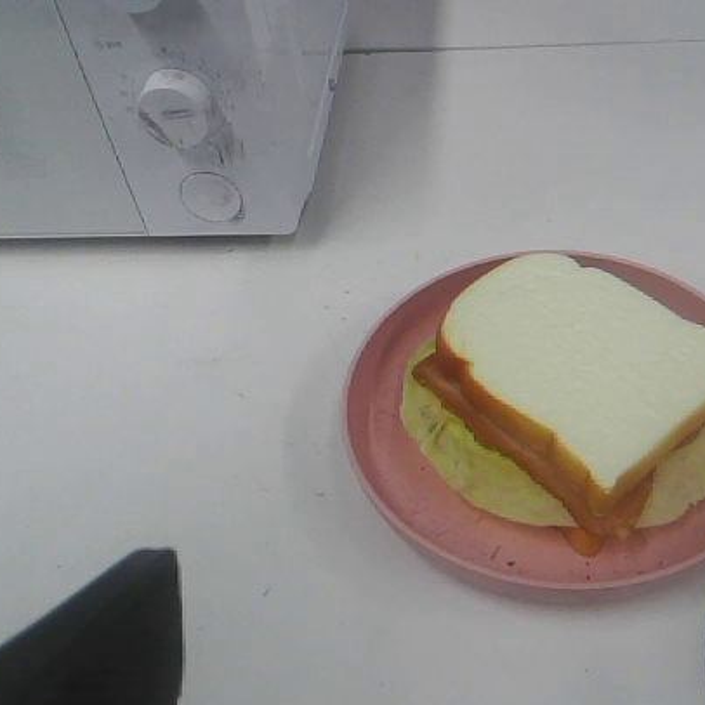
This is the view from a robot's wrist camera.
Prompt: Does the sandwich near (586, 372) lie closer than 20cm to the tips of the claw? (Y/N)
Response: N

